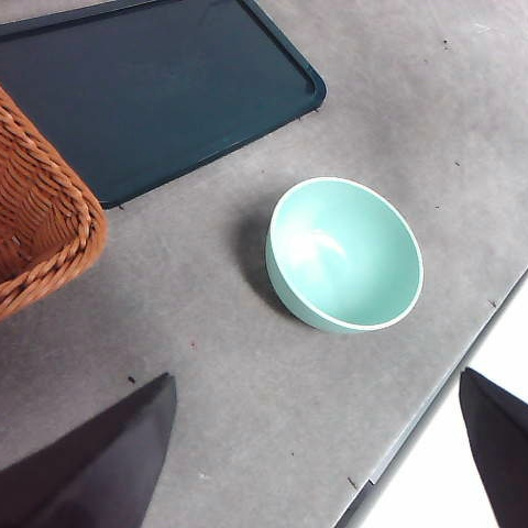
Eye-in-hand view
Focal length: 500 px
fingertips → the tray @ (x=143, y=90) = 35.6 cm
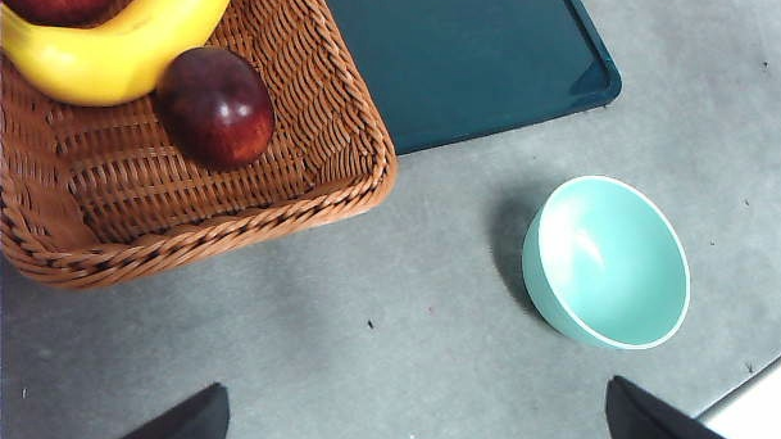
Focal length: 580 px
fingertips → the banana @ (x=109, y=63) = 26.8 cm
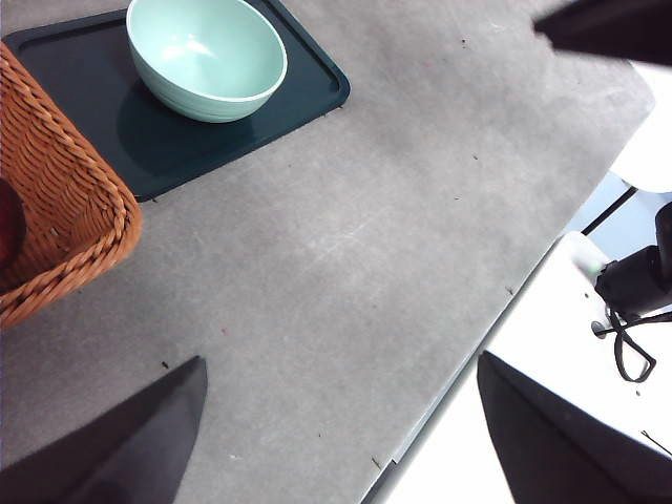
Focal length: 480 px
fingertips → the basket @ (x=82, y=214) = 23.6 cm
